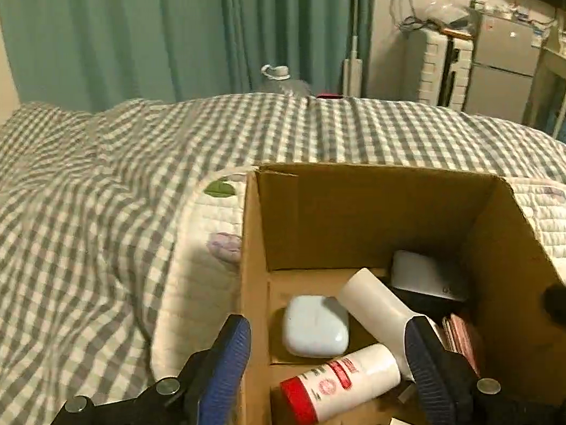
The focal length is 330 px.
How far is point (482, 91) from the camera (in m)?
1.567
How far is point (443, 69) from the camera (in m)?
1.485
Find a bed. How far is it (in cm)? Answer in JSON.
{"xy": [70, 219], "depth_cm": 23.8}
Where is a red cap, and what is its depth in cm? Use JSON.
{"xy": [300, 402], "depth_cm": 18.2}
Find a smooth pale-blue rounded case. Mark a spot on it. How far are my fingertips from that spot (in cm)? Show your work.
Where the fingertips would meet: pixel (324, 324), depth ≈ 13.1 cm
Smooth pale-blue rounded case: pixel (314, 325), depth ≈ 23.3 cm
Ahead = object depth − fingertip depth = 23.3 − 13.1 = 10.2 cm
Right of the fingertips ≈ -0.8 cm
Down from the fingertips ≈ 2.8 cm
Total distance = √(ahead² + right² + down²) = √(10.2² + (-0.8)² + 2.8²) = 10.6 cm
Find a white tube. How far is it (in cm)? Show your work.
Position in the image: (375, 305)
Opposite edges: (372, 335), (405, 305)
Size in pixels = √((405 − 372)² + (335 − 305)²) = 45 px
Real size ≈ 3.2 cm
Distance from the camera = focal length × real size ÷ size in pixels = 330 × 3.2 ÷ 45 = 23.5 cm
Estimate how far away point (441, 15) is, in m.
1.364
